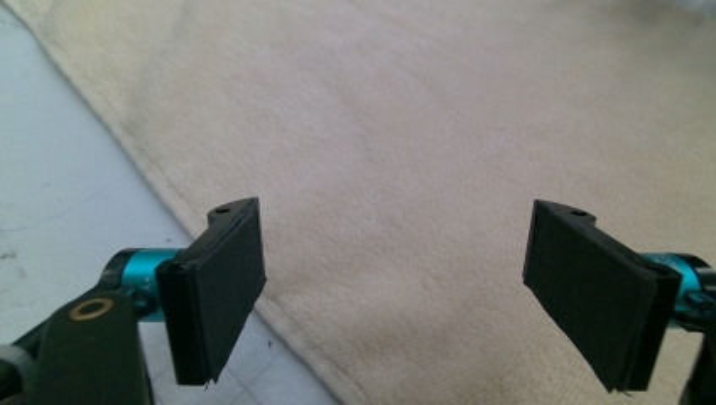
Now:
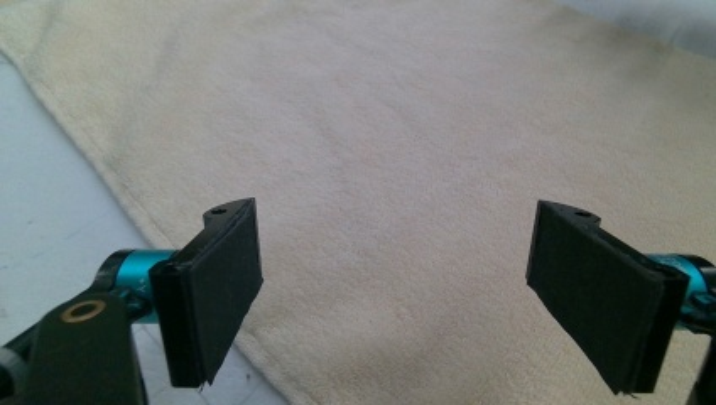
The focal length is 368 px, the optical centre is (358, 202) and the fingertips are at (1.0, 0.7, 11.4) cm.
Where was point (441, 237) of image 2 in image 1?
[469, 208]
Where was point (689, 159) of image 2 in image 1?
out of view
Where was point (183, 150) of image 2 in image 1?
[201, 115]
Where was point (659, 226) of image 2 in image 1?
[700, 203]
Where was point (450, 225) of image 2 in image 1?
[478, 196]
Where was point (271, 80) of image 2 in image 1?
[290, 46]
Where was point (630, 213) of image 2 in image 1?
[668, 189]
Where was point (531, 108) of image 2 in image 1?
[561, 80]
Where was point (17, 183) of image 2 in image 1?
[34, 145]
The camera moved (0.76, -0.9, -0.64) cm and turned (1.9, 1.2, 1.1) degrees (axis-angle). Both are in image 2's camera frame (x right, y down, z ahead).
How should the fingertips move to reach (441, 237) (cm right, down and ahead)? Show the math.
Same point in image 1: (469, 208)
Lens distortion: small
Corrected for the turn = (469, 208) rotated by (-1.9, -1.2, -1.1) degrees = (461, 218)
Parallax in x = 461 − 441 = 20 px
Pixels from centre = 461 − 358 = 103 px
Depth = (focal length × move right − pixels from centre × move ahead) ÷ parallax = (368 × 0.76 − 103 × (-0.64)) ÷ 20 = (279.68 − (-65.92)) ÷ 20 = 345.6 ÷ 20 = 17.3 cm
Right of the camera = (x − centre x) × depth ÷ focal length = (441 − 358) × 17.3 ÷ 368 = 3.9 cm
Down from the camera = (y − centre y) × depth ÷ focal length = (237 − 202) × 17.3 ÷ 368 = 1.6 cm
From the fingertips = (right, down, depth) − fingertips = (3.9, 1.6, 17.3) − (1.0, 0.7, 11.4) = (2.9, 0.9, 5.9) cm
Between the fingers? no
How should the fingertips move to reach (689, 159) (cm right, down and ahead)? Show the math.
Same point in image 1: out of view, so can't triangulate
Depth ≈ 21.2 cm
Right of the camera ≈ 19.3 cm
Down from the camera ≈ -2.5 cm
From the fingertips = (right, down, depth) − fingertips = (19.3, -2.5, 21.2) − (1.0, 0.7, 11.4) = (18.3, -3.2, 9.8) cm
Between the fingers? no
